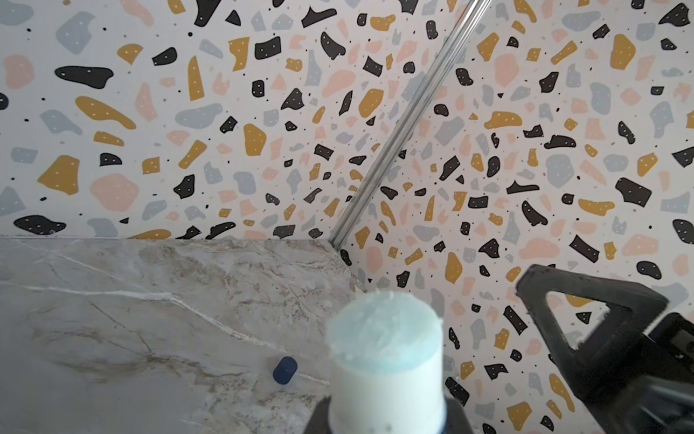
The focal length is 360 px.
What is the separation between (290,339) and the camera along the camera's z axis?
0.584 meters

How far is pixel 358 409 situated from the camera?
6.6 centimetres

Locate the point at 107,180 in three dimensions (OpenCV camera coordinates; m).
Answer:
(-0.321, -0.046, 0.545)

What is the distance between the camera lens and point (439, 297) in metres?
0.783

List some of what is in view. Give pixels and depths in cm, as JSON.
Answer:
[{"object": "small dark blue cap", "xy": [286, 370], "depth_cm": 50.3}, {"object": "uncapped blue-and-white glue stick", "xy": [386, 370], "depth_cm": 6.4}]

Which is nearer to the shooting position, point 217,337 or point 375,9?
point 217,337

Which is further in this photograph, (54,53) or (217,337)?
(217,337)

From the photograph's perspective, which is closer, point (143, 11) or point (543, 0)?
point (143, 11)

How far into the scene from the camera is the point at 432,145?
812 millimetres

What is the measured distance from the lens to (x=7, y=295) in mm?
434

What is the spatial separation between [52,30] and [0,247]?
24.0 centimetres

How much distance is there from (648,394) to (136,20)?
1.797 ft

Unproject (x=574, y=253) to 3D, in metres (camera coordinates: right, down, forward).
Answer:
(0.431, 0.066, 0.629)

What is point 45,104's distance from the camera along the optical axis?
0.455 meters

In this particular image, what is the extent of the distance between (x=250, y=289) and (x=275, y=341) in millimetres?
105

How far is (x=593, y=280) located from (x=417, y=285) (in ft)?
2.205

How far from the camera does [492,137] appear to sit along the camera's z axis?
73.2 centimetres

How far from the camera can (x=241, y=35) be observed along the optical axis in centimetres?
52.7
